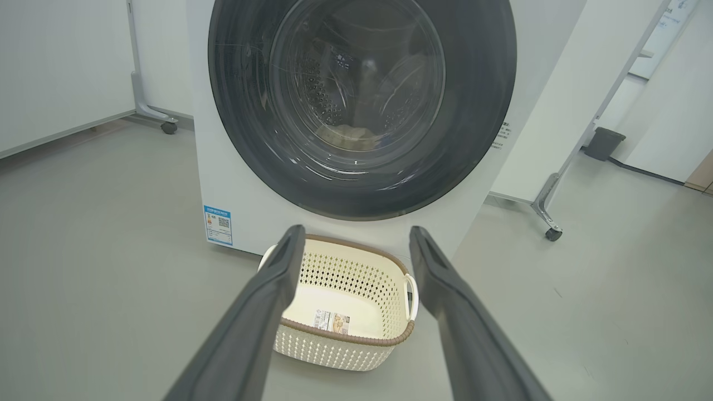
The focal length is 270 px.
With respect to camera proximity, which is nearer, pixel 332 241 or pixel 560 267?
pixel 332 241

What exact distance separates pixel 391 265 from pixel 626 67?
115.0 cm

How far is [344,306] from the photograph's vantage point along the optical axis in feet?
2.059

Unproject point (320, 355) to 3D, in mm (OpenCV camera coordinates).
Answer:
(-60, 270, 457)

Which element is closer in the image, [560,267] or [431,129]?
[431,129]

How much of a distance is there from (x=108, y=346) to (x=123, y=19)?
1205mm

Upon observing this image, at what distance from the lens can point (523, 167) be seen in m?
1.162

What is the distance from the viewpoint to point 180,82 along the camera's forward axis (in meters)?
1.176

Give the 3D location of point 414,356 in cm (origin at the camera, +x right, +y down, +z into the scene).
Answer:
(12.2, 33.5, 56.3)

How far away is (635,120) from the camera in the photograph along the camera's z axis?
2.721 metres

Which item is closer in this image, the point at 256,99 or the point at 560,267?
the point at 256,99

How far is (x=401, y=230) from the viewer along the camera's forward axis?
58.0 centimetres

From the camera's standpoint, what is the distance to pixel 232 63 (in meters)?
0.426

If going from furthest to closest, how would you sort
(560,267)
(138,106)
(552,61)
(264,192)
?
(138,106) > (560,267) > (264,192) > (552,61)

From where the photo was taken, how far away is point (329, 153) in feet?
1.776

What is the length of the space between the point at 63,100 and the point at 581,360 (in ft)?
5.725

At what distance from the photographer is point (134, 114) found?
1.286 metres

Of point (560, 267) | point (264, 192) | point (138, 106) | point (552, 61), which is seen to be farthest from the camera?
point (138, 106)

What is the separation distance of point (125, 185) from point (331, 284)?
0.752 meters

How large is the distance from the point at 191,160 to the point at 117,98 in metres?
0.444

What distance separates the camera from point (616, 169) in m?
2.610

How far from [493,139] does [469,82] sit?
0.315 ft

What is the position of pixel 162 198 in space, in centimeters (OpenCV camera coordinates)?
(-60.3, 1.0, 83.8)
